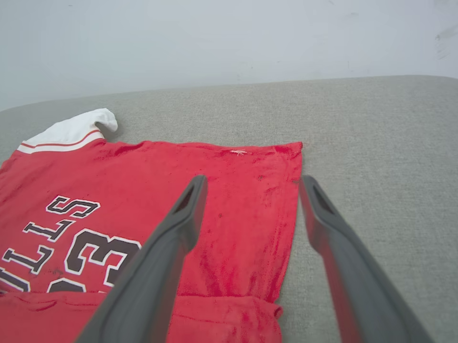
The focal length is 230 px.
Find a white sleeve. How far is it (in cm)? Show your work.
Pixel: (74, 131)
Opposite edges: (22, 152), (115, 118)
Span in pixels = sqrt((115 - 22)^2 + (152 - 118)^2) = 99 px
True span ≈ 15.4 cm
Depth = focal length * true span / span in pixels = 230 * 15.4 / 99 = 35.8 cm
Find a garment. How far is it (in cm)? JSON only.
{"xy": [66, 210], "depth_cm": 26.5}
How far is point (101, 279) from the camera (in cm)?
21.2
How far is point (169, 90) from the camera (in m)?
0.49
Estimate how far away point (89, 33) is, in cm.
58.4
